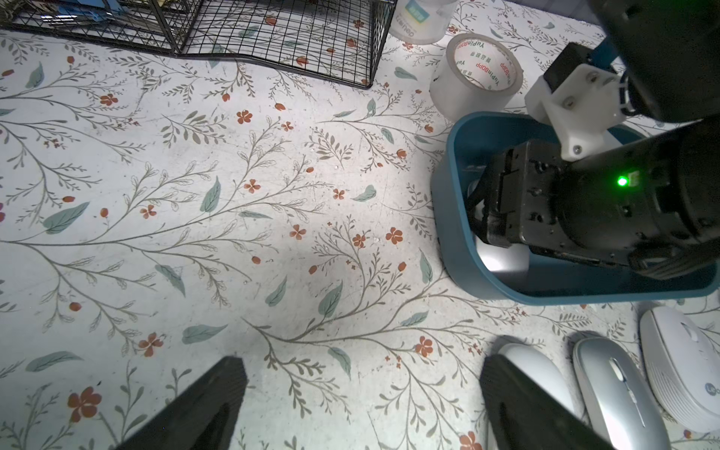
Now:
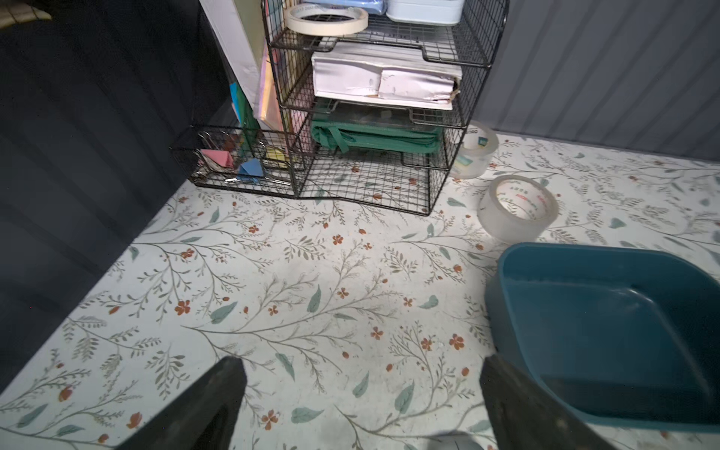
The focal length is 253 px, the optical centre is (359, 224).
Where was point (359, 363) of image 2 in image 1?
[274, 268]
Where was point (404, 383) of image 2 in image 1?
[330, 285]
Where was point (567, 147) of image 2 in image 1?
[537, 15]
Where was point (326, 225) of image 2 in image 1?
[227, 97]
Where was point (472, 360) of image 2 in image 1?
[410, 254]
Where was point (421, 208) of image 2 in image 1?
[360, 79]
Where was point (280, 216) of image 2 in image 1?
[153, 82]
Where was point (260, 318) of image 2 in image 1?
[129, 223]
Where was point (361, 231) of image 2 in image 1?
[279, 106]
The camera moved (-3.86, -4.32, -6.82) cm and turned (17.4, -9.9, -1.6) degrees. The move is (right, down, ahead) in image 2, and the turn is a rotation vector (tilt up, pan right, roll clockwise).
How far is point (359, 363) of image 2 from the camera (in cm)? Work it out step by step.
In image 1: (274, 268)
Lens distortion: small, but non-square pixels can throw off triangulation
Depth ≈ 27.7 cm
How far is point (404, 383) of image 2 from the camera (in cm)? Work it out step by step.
In image 1: (330, 285)
Lens distortion: small, but non-square pixels can throw off triangulation
Depth ≈ 26.7 cm
